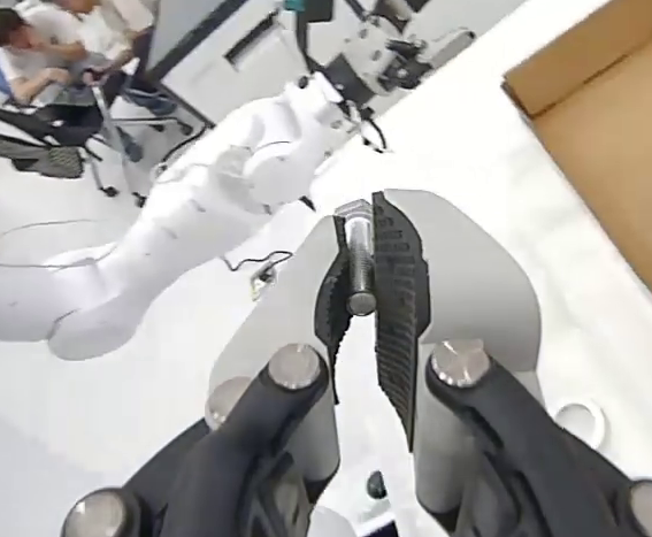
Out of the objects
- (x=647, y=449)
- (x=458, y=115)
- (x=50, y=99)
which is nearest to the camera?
(x=647, y=449)

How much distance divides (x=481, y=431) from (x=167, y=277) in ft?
2.08

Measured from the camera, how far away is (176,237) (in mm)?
630

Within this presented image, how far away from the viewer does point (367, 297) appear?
12.6 cm

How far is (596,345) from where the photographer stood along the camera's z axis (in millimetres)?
464

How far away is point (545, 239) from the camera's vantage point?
1.796 ft

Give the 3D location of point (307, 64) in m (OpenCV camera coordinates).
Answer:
(-0.024, -0.201, 0.544)

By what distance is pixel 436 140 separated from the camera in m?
0.73

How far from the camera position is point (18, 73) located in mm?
2891

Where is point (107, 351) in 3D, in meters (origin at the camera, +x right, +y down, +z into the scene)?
(-0.263, 0.097, 0.715)

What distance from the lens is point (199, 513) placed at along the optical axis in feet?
0.23

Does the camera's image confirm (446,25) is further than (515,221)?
Yes

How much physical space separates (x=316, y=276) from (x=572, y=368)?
1.400ft

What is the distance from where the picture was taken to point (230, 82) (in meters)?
1.08

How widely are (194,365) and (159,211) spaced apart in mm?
1764

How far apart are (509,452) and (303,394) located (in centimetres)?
3.1

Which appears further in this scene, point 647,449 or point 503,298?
point 647,449
